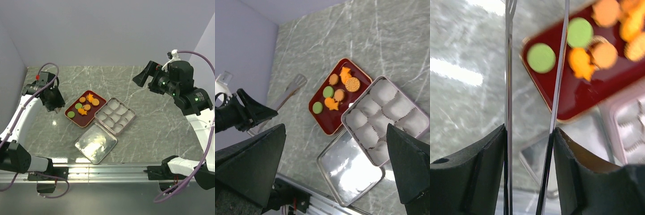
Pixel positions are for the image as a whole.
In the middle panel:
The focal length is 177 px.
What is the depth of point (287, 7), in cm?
77.2
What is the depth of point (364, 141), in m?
0.51
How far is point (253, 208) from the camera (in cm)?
9.6
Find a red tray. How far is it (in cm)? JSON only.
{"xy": [324, 123], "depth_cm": 63.2}
